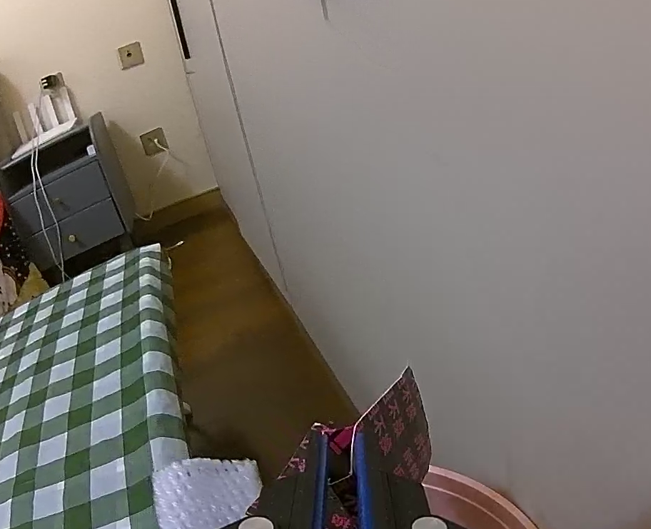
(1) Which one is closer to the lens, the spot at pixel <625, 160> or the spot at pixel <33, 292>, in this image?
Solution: the spot at pixel <625, 160>
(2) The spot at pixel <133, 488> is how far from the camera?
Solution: 25.9 cm
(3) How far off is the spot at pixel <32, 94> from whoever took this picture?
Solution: 121.3 cm
